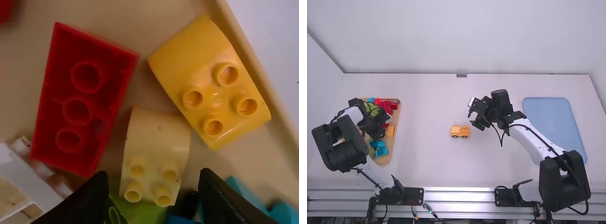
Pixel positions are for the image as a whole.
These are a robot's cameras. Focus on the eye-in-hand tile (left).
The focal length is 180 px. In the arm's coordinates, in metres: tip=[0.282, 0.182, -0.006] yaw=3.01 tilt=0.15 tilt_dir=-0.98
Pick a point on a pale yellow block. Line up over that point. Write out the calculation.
Pale yellow block: at (156, 133)
Spot straight below the gripper: (154, 177)
Gap right in the image ~ 0.001 m
Gap up in the image ~ 0.024 m
Image right, in the arm's axes = (cos(yaw), sin(yaw)) = (cos(3.01), sin(3.01)) = (-0.991, 0.131)
Image up, in the arm's axes = (-sin(yaw), cos(yaw)) = (-0.131, -0.991)
Move = gap right * image right + gap up * image up = 0.001 * (-0.991, 0.131) + 0.024 * (-0.131, -0.991) = (-0.004, -0.024) m
Target = tip + move = (0.282, 0.182) + (-0.004, -0.024) = (0.278, 0.158) m
Length of the move = sqrt((-0.004)**2 + (-0.024)**2) = 0.024 m
Lined up to begin with (within 0.02 m)? 0.024 >= 0.02, so no
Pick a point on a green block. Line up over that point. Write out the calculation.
Green block: at (140, 212)
Spot straight below the gripper: (154, 177)
Gap right in the image ~ -0.007 m
Gap up in the image ~ -0.021 m
Image right, in the arm's axes = (cos(yaw), sin(yaw)) = (cos(3.01), sin(3.01)) = (-0.991, 0.131)
Image up, in the arm's axes = (-sin(yaw), cos(yaw)) = (-0.131, -0.991)
Move = gap right * image right + gap up * image up = -0.007 * (-0.991, 0.131) + (-0.021) * (-0.131, -0.991) = (0.010, 0.020) m
Target = tip + move = (0.282, 0.182) + (0.010, 0.020) = (0.292, 0.202) m
Length of the move = sqrt(0.010**2 + 0.020**2) = 0.022 m
Lined up to begin with (within 0.02 m)? 0.022 >= 0.02, so no
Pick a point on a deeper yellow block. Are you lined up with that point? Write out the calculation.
Deeper yellow block: at (210, 79)
Spot straight below the gripper: (154, 177)
Gap right in the image ~ 0.023 m
Gap up in the image ~ 0.053 m
Image right, in the arm's axes = (cos(yaw), sin(yaw)) = (cos(3.01), sin(3.01)) = (-0.991, 0.131)
Image up, in the arm's axes = (-sin(yaw), cos(yaw)) = (-0.131, -0.991)
Move = gap right * image right + gap up * image up = 0.023 * (-0.991, 0.131) + 0.053 * (-0.131, -0.991) = (-0.030, -0.050) m
Target = tip + move = (0.282, 0.182) + (-0.030, -0.050) = (0.252, 0.132) m
Length of the move = sqrt((-0.030)**2 + (-0.050)**2) = 0.058 m
Lined up (within 0.02 m)? 0.058 >= 0.02, so no
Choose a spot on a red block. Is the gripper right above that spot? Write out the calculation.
Red block: at (110, 65)
Spot straight below the gripper: (154, 177)
Gap right in the image ~ -0.019 m
Gap up in the image ~ 0.058 m
Image right, in the arm's axes = (cos(yaw), sin(yaw)) = (cos(3.01), sin(3.01)) = (-0.991, 0.131)
Image up, in the arm's axes = (-sin(yaw), cos(yaw)) = (-0.131, -0.991)
Move = gap right * image right + gap up * image up = -0.019 * (-0.991, 0.131) + 0.058 * (-0.131, -0.991) = (0.011, -0.060) m
Target = tip + move = (0.282, 0.182) + (0.011, -0.060) = (0.293, 0.122) m
Length of the move = sqrt(0.011**2 + (-0.060)**2) = 0.061 m
Lined up (within 0.02 m)? 0.061 >= 0.02, so no
